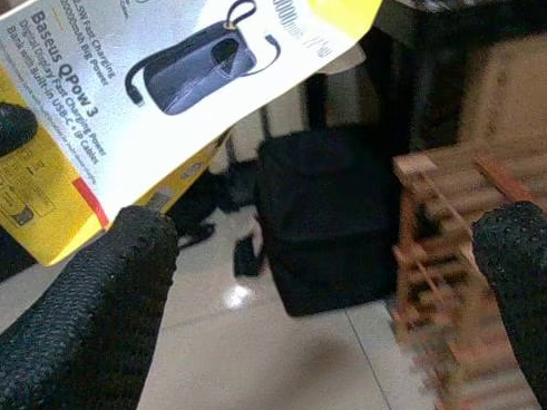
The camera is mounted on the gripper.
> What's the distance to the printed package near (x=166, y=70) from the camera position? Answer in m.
0.198 m
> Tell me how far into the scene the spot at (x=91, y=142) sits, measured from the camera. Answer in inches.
7.5 in
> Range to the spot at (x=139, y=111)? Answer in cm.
19.7 cm
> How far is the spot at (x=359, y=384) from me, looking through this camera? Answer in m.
0.854 m
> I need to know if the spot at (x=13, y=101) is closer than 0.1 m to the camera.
no
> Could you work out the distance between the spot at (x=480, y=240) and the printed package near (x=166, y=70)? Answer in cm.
15.2 cm
